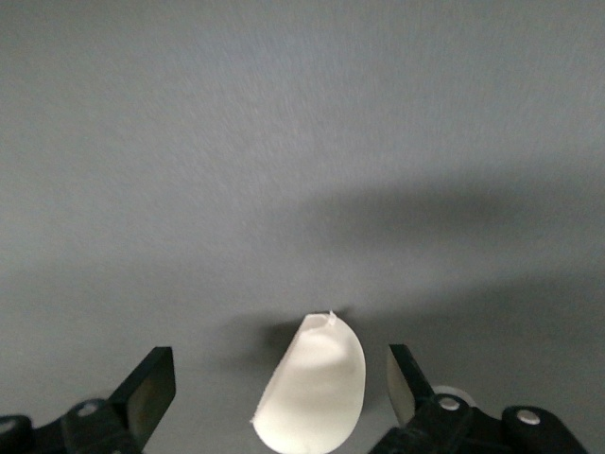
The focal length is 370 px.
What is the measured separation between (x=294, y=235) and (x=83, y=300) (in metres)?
0.126

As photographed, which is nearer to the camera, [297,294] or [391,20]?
[391,20]

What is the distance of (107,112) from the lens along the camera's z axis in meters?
0.182

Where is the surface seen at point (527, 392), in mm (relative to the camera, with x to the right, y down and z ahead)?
(106, 77, 174)

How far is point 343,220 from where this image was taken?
0.173 metres

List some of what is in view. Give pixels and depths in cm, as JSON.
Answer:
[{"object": "bun", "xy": [314, 386], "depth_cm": 16.7}]

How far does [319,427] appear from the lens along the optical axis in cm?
16.0

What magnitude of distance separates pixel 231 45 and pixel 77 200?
0.114 metres

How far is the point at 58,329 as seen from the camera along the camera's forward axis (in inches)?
8.20

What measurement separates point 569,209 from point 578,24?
75 mm

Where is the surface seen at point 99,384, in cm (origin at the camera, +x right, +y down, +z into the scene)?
(-11.9, 8.9, 21.0)

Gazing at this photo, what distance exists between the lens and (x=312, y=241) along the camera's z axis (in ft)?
0.582

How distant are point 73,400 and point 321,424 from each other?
0.156 meters

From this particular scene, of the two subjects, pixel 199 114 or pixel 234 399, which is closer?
pixel 199 114

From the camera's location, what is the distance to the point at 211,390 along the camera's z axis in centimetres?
20.0

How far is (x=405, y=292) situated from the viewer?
17.5 cm

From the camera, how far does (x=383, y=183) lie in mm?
168

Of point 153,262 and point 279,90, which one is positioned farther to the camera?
point 153,262
